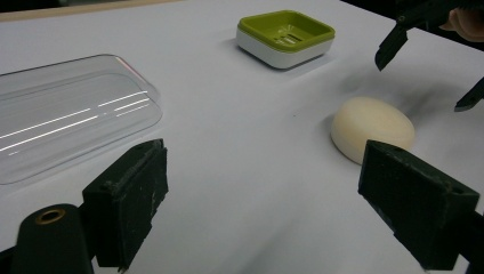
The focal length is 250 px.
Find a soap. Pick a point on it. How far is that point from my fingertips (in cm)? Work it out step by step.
Where the fingertips would meet: at (263, 153), depth ≈ 11.4 cm
Soap: at (369, 119), depth ≈ 21.2 cm
Ahead = object depth − fingertip depth = 21.2 − 11.4 = 9.8 cm
Right of the fingertips ≈ 9.9 cm
Down from the fingertips ≈ -2.3 cm
Straight-line distance = √(ahead² + right² + down²) = √(9.8² + 9.9² + (-2.3)²) = 14.1 cm
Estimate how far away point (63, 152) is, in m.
0.185
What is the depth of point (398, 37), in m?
0.243
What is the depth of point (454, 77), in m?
0.396
